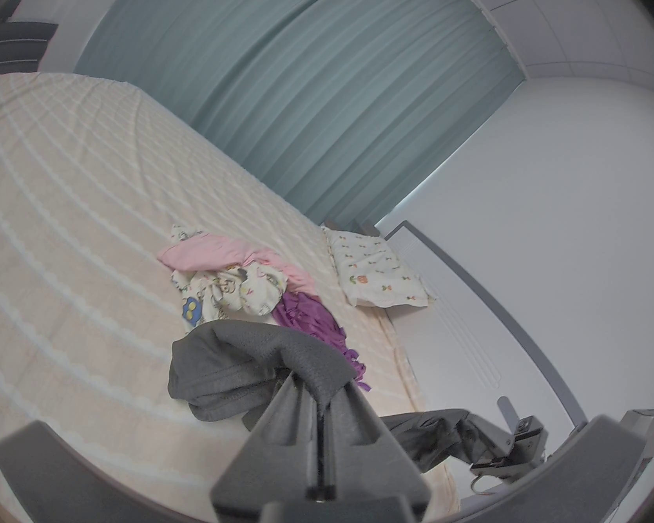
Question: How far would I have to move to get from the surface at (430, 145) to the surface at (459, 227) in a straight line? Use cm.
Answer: 87.1

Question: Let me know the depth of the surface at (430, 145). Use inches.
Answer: 55.7

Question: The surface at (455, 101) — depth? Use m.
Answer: 1.217

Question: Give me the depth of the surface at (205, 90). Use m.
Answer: 1.016

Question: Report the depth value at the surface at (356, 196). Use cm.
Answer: 163.6

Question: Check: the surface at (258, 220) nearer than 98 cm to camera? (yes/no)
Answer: yes

